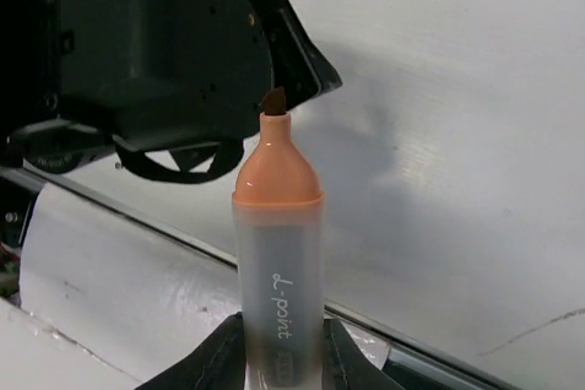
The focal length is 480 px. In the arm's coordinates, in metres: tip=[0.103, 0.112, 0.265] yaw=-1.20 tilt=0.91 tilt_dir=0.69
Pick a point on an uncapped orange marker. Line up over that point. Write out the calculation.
Uncapped orange marker: pixel (279, 244)
Going straight down, the gripper lands at: (283, 328)
Gap right in the picture ≈ 0.011 m
Gap up in the picture ≈ 0.026 m
Picture right, in the arm's axes = (cos(yaw), sin(yaw)) = (cos(-1.20), sin(-1.20)) = (0.362, -0.932)
Picture up, in the arm's axes = (-sin(yaw), cos(yaw)) = (0.932, 0.362)
Move = gap right × picture right + gap up × picture up = 0.011 × (0.362, -0.932) + 0.026 × (0.932, 0.362) = (0.028, -0.001) m
Goal = tip + move = (0.103, 0.112) + (0.028, -0.001) = (0.131, 0.111) m
Distance to move = √(0.028² + (-0.001)²) = 0.028 m
Lined up before moving (within 0.02 m)? 0.028 ≥ 0.02, so no
